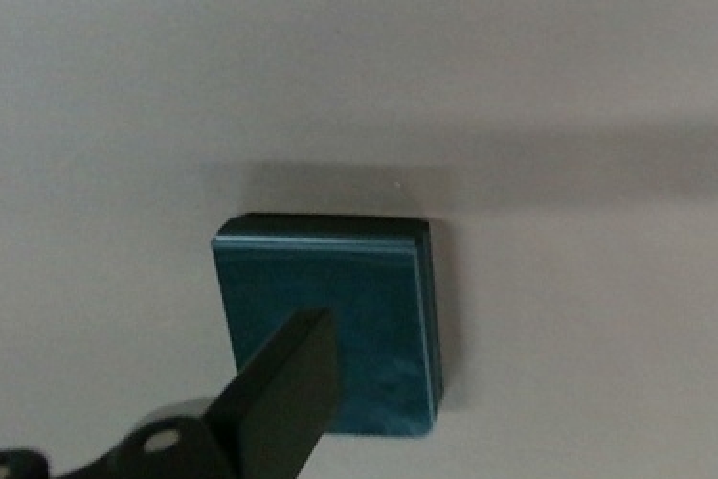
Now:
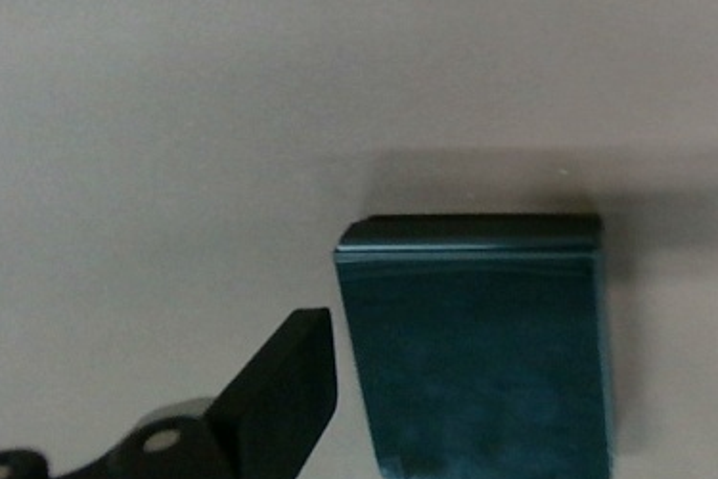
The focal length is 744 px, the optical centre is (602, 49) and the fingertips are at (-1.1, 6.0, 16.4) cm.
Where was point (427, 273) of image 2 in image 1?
[286, 259]
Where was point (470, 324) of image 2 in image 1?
[319, 300]
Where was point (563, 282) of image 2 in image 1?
[392, 269]
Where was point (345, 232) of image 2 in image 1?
[224, 225]
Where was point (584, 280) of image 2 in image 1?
[409, 268]
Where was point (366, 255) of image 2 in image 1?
[238, 244]
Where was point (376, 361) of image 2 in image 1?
[245, 327]
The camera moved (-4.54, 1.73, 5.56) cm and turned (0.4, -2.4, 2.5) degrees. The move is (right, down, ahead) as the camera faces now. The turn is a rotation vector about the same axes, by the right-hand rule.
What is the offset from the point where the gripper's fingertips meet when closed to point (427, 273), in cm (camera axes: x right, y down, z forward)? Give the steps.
In image 1: (286, 259)
Lens distortion: small
Without the rotation = (286, 259) rotated by (-0.4, 2.4, -2.5) degrees = (331, 274)
Disparity in x = 331 - 427 = -96 px
Pixels from centre = 331 - 602 = -271 px
Depth = (focal length * move right - pixels from centre * move ahead) / disparity = (744 * (-4.54) - (-271) * 5.56) / (-96) = (-3377.76 - (-1506.76)) / (-96) = -1871 / (-96) = 19.5 cm
Right of the camera = (x - centre x) * depth / focal length = (427 - 602) * 19.5 / 744 = -4.6 cm
Down from the camera = (y - centre y) * depth / focal length = (273 - 49) * 19.5 / 744 = 5.9 cm
Offset = (right, down, depth) - fingertips = (-4.6, 5.9, 19.5) - (-1.1, 6.0, 16.4) = (-3.5, -0.1, 3.1) cm
Would closing now pinch that exact spot? no
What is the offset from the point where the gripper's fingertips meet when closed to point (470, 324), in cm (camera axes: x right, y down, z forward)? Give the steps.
In image 1: (319, 300)
Lens distortion: small
Without the rotation = (319, 300) rotated by (-0.4, 2.4, -2.5) degrees = (365, 313)
Disparity in x = 365 - 470 = -105 px
Pixels from centre = 365 - 602 = -237 px
Depth = (focal length * move right - pixels from centre * move ahead) / disparity = (744 * (-4.54) - (-237) * 5.56) / (-105) = (-3377.76 - (-1317.72)) / (-105) = -2060.04 / (-105) = 19.6 cm
Right of the camera = (x - centre x) * depth / focal length = (470 - 602) * 19.6 / 744 = -3.5 cm
Down from the camera = (y - centre y) * depth / focal length = (324 - 49) * 19.6 / 744 = 7.2 cm
Offset = (right, down, depth) - fingertips = (-3.5, 7.2, 19.6) - (-1.1, 6.0, 16.4) = (-2.4, 1.2, 3.2) cm
Would closing now pinch that exact spot? no
